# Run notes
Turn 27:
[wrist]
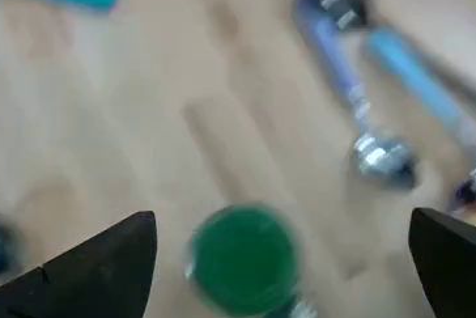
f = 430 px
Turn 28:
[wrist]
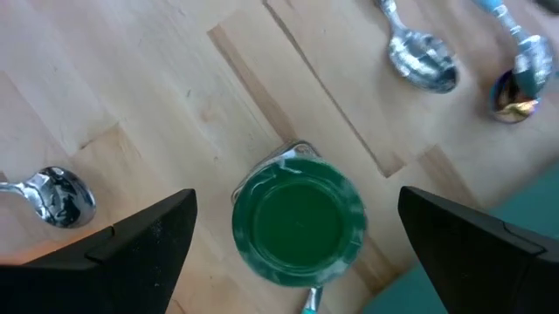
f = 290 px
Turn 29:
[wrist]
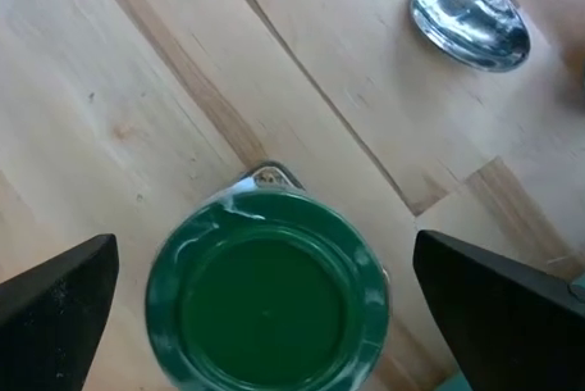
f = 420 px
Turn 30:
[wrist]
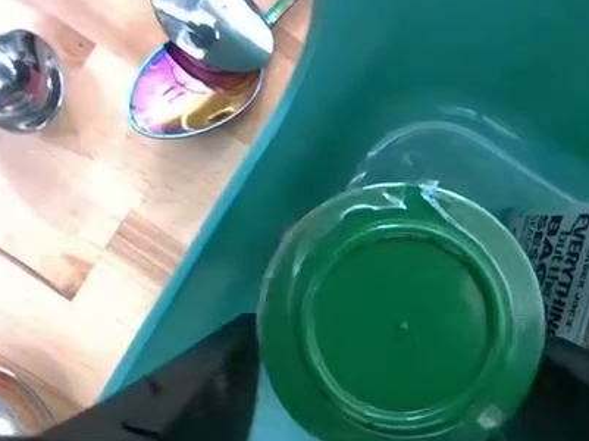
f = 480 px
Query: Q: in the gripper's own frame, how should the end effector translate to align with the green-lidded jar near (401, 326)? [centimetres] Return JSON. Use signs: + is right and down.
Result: {"right_cm": 0.1, "down_cm": -1.6}
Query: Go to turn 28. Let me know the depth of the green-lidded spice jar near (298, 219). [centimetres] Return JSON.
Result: {"estimate_cm": 9.3}
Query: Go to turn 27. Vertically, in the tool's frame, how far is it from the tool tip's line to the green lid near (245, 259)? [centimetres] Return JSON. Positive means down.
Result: {"down_cm": 3.9}
